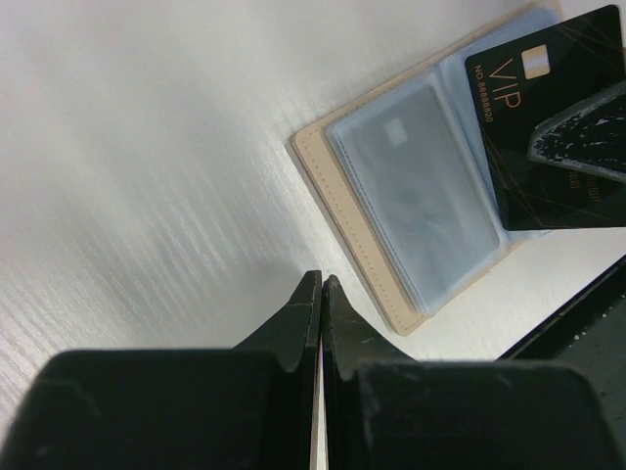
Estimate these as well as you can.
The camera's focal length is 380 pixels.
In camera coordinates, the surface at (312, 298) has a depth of 11.5 cm.
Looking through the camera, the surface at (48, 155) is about 13.1 cm away.
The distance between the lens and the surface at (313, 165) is 15.9 cm.
